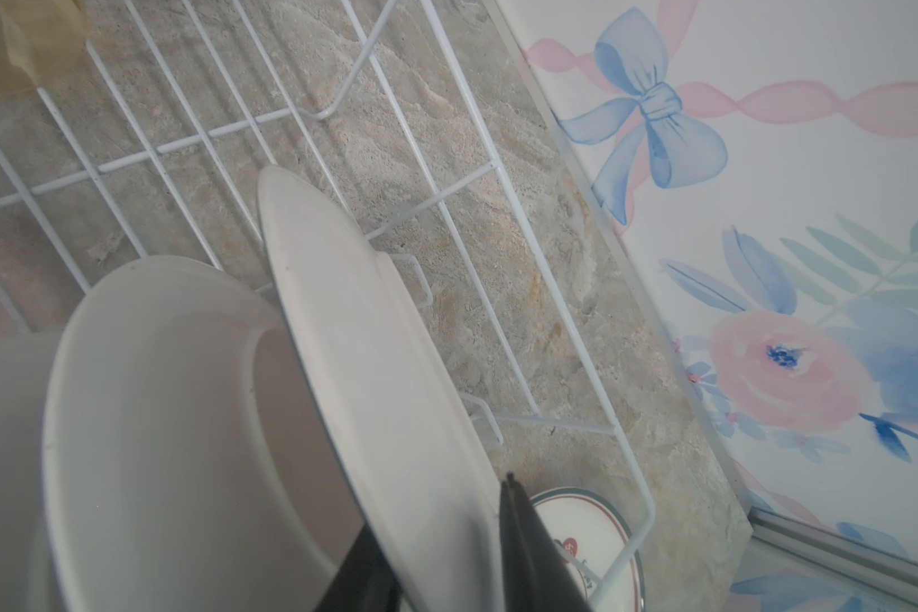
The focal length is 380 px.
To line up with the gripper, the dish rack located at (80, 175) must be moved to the right in this image.
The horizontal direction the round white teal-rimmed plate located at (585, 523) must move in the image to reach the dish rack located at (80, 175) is left.
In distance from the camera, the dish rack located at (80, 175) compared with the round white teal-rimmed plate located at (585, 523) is closer.
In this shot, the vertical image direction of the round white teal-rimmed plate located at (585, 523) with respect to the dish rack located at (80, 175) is down.
